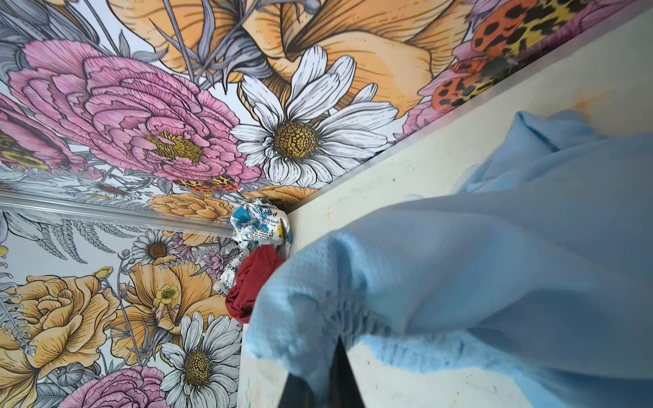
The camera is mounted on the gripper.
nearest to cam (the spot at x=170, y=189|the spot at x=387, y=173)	The spot at x=387, y=173
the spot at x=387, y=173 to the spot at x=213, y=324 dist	802 mm
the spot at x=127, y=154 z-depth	442 mm
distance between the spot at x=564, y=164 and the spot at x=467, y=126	132 mm
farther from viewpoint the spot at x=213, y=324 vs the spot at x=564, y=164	The spot at x=213, y=324
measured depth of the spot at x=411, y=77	274 mm
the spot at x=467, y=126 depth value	284 mm
